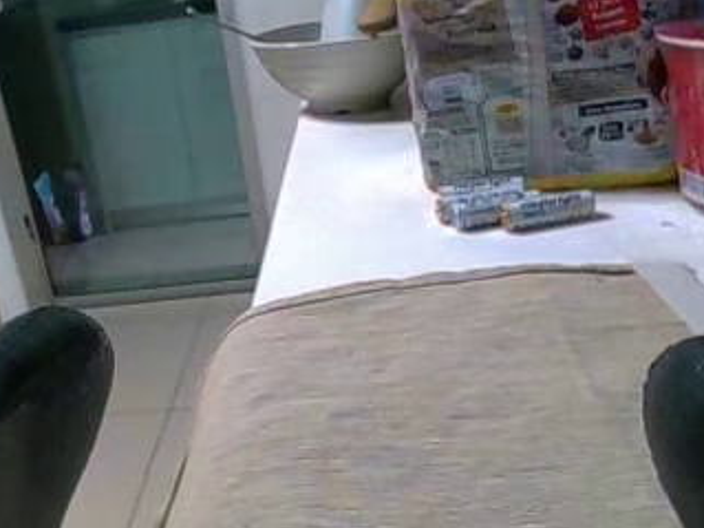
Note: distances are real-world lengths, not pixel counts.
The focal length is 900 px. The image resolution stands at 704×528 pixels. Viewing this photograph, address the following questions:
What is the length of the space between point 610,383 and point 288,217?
0.244 m

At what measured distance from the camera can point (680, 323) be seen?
1.065 feet

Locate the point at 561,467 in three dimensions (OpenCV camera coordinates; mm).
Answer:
(58, 57, 248)

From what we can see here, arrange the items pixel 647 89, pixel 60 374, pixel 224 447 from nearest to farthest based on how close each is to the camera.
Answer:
pixel 60 374
pixel 224 447
pixel 647 89

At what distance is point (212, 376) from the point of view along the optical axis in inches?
13.44

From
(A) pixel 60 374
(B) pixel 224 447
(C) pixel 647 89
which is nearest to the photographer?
(A) pixel 60 374

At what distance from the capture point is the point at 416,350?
1.070ft

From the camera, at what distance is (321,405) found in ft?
0.966

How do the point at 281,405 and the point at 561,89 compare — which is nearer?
the point at 281,405

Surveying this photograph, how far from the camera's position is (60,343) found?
3.55 inches

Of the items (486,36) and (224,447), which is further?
(486,36)

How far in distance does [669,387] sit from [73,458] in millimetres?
65

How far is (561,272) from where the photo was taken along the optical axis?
378 mm

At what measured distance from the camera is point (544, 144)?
0.479 m

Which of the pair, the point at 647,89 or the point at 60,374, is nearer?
the point at 60,374

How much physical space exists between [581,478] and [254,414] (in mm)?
108

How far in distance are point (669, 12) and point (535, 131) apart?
0.280 feet

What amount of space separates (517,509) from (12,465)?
181 mm

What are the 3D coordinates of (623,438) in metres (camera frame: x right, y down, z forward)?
(0.078, 0.051, 0.259)

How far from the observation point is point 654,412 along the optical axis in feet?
0.334

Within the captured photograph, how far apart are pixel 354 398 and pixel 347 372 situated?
0.019 metres

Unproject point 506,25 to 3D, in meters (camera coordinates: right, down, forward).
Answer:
(0.078, -0.121, 0.460)

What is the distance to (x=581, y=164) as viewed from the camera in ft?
1.568
